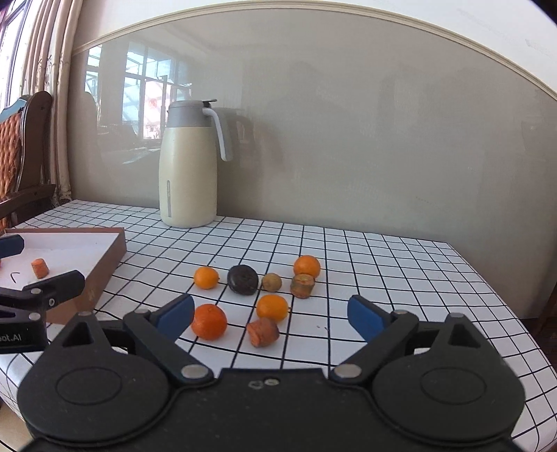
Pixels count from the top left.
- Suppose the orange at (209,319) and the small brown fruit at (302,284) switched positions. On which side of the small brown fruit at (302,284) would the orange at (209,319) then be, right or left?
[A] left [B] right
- B
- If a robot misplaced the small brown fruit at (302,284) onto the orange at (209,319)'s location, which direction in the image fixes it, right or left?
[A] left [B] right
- B
